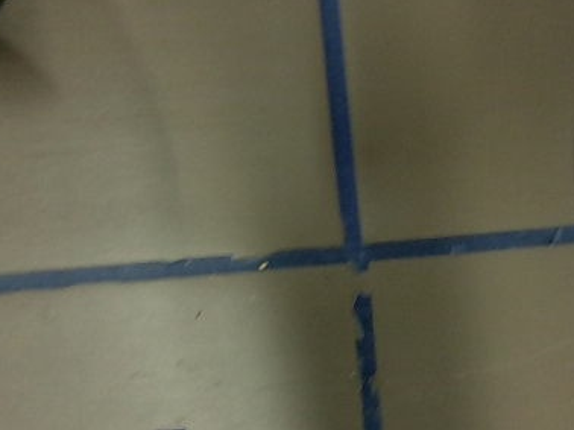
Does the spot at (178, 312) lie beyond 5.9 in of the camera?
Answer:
Yep.
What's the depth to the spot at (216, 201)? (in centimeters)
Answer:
Roughly 36.0 cm.
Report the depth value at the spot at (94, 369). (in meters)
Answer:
About 0.377 m.
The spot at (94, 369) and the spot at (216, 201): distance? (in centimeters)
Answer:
10.9 cm or so.
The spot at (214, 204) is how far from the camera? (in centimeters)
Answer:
I'd estimate 36.0 cm.
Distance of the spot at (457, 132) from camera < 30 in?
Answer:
Yep.
